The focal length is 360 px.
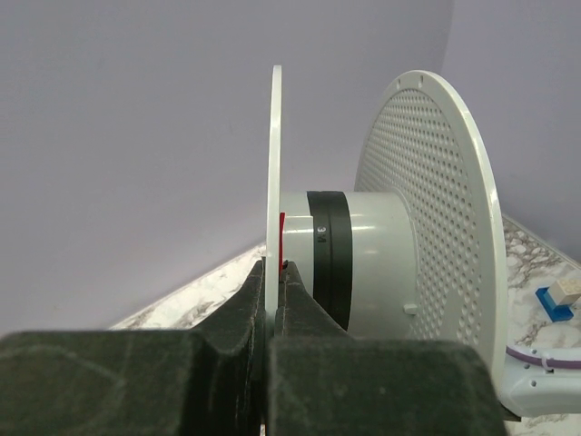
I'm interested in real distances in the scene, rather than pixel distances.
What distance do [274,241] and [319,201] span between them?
70mm

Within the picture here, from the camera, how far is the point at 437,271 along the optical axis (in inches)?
5.28

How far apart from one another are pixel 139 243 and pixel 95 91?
0.30m

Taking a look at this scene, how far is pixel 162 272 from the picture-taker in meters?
0.77

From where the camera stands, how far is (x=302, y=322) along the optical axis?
8.2 centimetres

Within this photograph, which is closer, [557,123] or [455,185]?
[455,185]

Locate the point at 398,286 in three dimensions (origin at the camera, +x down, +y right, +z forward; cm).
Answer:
(2.8, 4.5, 15.2)

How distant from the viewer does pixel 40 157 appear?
1.685 ft

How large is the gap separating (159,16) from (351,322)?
0.52 meters

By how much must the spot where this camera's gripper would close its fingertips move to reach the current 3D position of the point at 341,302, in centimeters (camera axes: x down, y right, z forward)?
(1.6, 2.8, 0.6)

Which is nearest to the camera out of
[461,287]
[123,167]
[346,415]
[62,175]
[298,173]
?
[346,415]

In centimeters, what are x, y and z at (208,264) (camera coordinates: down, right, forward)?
(10.0, -19.9, 83.8)

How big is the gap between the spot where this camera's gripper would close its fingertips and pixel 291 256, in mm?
8

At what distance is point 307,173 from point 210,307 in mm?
373

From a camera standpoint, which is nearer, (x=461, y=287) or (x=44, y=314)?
(x=461, y=287)

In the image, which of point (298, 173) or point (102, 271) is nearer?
point (102, 271)

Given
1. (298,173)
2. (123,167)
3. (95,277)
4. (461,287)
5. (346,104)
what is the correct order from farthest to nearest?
(298,173)
(346,104)
(95,277)
(123,167)
(461,287)

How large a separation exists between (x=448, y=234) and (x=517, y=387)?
32.5 cm

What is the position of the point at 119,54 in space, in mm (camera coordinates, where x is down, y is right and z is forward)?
(-235, -243, 493)

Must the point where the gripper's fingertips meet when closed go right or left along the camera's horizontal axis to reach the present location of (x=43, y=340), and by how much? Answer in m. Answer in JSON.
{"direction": "left", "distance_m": 0.018}

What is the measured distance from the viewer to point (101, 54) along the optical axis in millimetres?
482

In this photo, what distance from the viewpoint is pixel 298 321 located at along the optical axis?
0.272ft

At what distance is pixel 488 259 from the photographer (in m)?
0.10

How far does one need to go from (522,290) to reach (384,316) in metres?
0.71

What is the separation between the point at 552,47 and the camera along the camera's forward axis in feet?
2.08

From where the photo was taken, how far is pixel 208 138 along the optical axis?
0.64 meters

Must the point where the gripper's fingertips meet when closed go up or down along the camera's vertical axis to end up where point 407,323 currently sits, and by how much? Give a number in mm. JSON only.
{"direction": "down", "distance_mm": 26}
